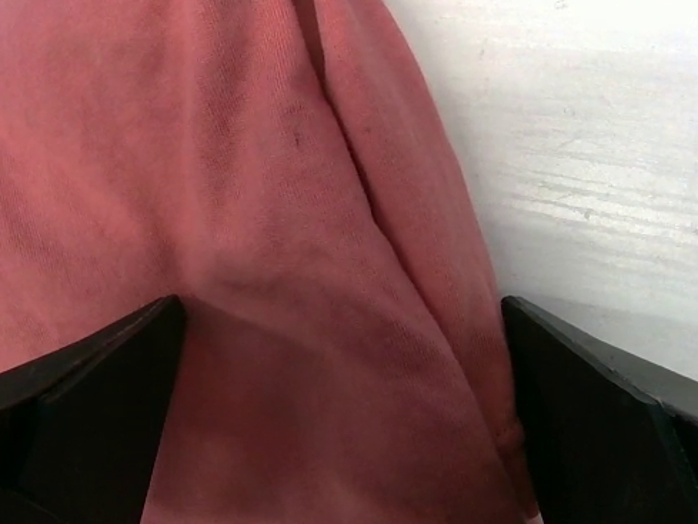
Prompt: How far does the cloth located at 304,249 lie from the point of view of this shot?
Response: I'd say 11.9 centimetres.

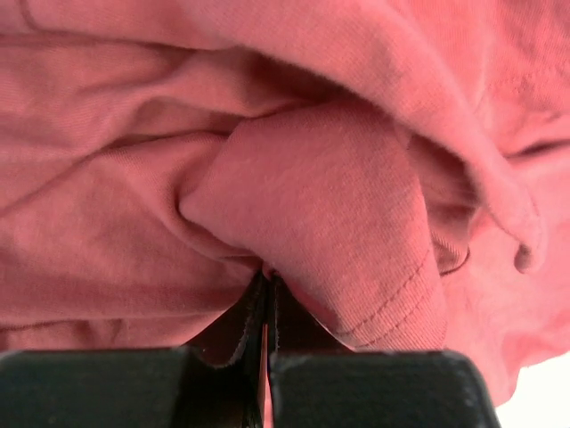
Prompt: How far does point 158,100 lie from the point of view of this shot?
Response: I'd say 10.4 centimetres.

